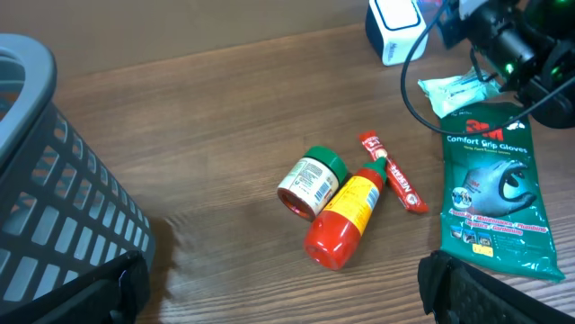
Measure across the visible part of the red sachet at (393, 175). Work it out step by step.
Actual size ≈ 15.0 cm
Endpoints: (364, 133), (420, 212)
Size in pixels = √((420 − 364)² + (212 − 133)²) = 97 px
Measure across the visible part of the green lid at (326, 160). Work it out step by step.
Actual size ≈ 6.3 cm
Endpoints: (311, 148), (346, 175)
Size in pixels = √((346 − 311)² + (175 − 148)²) = 44 px
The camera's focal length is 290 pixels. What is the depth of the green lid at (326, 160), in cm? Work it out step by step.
Distance = focal length × actual size / size in pixels = 290 × 6.3 / 44 = 41.5 cm
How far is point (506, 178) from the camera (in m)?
0.410
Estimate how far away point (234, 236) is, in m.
0.409
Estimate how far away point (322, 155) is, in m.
0.393
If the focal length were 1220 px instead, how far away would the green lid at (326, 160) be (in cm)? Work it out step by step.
Distance = focal length × actual size / size in pixels = 1220 × 6.3 / 44 = 174.7 cm
